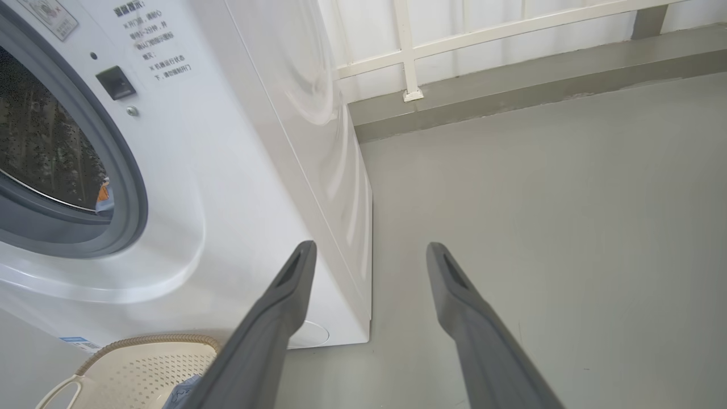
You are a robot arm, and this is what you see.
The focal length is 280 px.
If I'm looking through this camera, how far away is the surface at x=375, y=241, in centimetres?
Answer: 61.8 centimetres.
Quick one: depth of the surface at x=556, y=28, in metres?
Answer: 0.882 metres.
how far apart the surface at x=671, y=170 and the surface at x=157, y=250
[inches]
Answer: 36.0 inches.
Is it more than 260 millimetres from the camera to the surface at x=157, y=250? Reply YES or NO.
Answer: YES.
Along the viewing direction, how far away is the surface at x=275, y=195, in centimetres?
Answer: 24.7 centimetres.
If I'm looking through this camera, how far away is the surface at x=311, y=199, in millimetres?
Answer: 299 millimetres.
